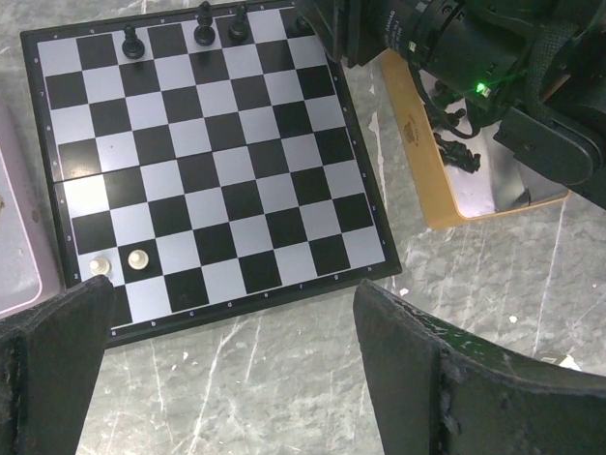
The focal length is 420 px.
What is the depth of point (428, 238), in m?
0.398
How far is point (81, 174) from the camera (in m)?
0.350
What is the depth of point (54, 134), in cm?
35.3
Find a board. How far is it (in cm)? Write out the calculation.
Pixel: (208, 165)
Edges: (50, 193), (355, 118)
Apparent size = sqrt((355 - 50)^2 + (193 - 118)^2) = 314 px
Actual size ≈ 27.9 cm
Distance = focal length * actual size / apparent size = 420 * 27.9 / 314 = 37.3 cm
